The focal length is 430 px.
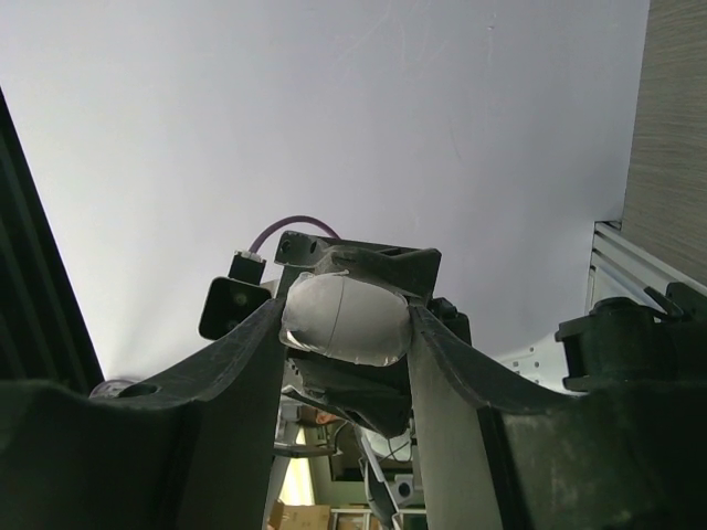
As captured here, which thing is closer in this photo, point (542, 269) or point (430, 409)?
point (430, 409)

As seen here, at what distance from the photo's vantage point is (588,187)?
2.158ft

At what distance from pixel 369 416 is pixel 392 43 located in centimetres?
56.9

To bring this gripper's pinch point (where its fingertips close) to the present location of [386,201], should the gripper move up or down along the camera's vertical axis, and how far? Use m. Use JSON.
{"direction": "up", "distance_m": 0.118}

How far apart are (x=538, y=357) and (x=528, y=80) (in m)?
0.396

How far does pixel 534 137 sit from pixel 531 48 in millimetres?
122

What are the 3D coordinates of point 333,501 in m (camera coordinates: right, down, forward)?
(-0.217, 2.324, 4.205)

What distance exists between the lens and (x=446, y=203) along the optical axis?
68.5 centimetres

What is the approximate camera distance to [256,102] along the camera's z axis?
2.129 feet

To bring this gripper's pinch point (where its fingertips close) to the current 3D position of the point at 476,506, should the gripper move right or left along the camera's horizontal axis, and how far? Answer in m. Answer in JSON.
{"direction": "right", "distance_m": 0.023}

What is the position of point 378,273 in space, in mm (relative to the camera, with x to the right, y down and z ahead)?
(9, 3, 173)

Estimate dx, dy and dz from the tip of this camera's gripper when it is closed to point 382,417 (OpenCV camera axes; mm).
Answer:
(15, 49, 38)

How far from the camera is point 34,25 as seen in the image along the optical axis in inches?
24.80

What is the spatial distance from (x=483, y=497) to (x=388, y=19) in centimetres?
65.2

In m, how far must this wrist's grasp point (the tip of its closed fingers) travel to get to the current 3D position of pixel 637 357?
0.331

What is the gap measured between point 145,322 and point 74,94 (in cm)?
40.2

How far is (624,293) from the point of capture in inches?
23.35

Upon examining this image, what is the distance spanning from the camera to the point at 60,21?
2.054ft

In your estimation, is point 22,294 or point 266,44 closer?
point 266,44

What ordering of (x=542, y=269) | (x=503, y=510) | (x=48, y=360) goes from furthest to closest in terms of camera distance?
(x=48, y=360), (x=542, y=269), (x=503, y=510)

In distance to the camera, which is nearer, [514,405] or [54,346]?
[514,405]

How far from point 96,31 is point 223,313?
0.589m

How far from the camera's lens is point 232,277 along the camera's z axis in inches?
11.31

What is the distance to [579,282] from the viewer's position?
0.715 meters

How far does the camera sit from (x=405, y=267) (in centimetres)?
19.0

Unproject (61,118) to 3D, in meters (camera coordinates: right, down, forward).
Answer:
(-0.466, -0.231, 0.678)

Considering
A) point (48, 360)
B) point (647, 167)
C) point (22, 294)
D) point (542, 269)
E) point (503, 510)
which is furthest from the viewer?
point (48, 360)
